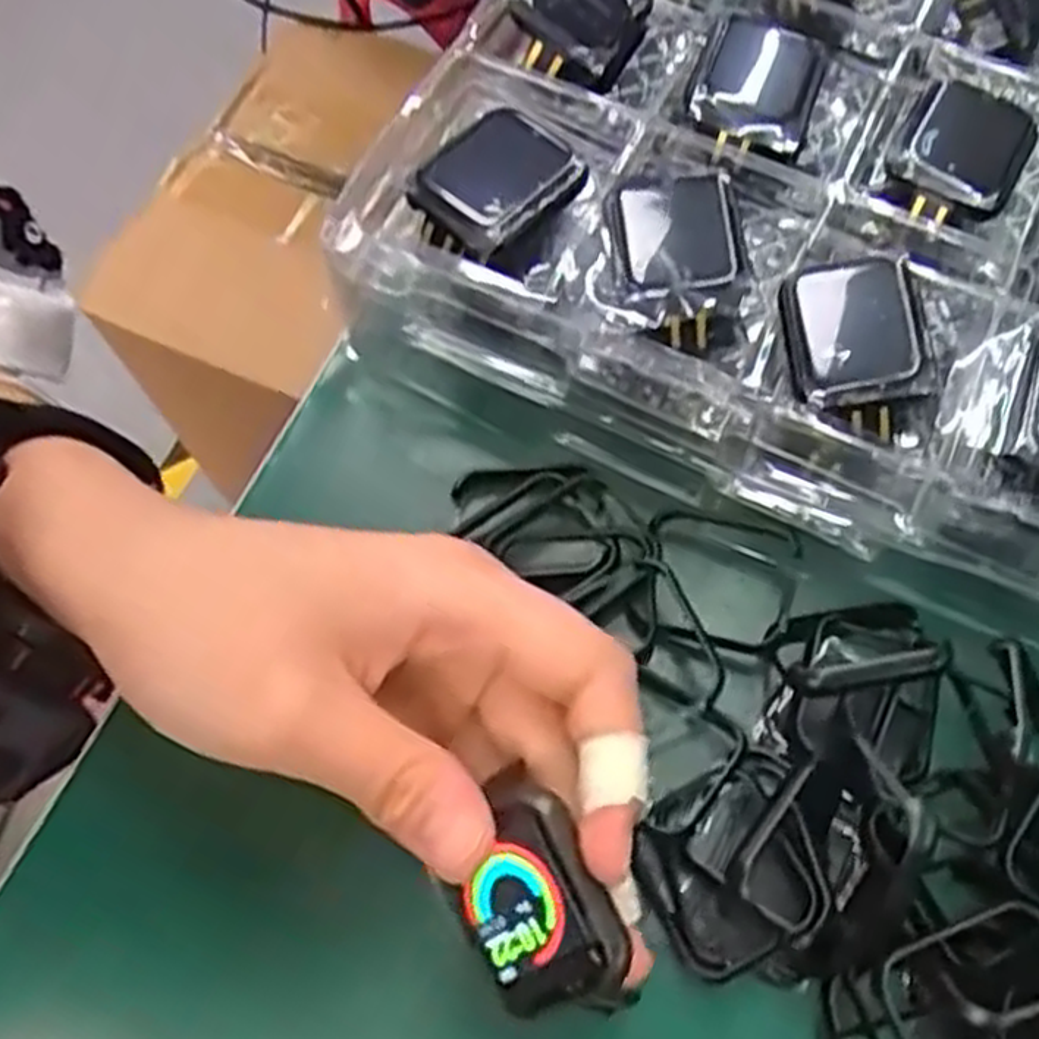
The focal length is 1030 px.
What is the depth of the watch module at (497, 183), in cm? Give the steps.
Endpoints: (429, 159), (539, 262)
Physical size ~ 4.1 cm
Size in the image = sqrt((539 - 429)**2 + (262 - 159)**2) = 151 px
Depth = focal length * physical size / size in the image = 1030 * 4.1 / 151 = 28.0 cm
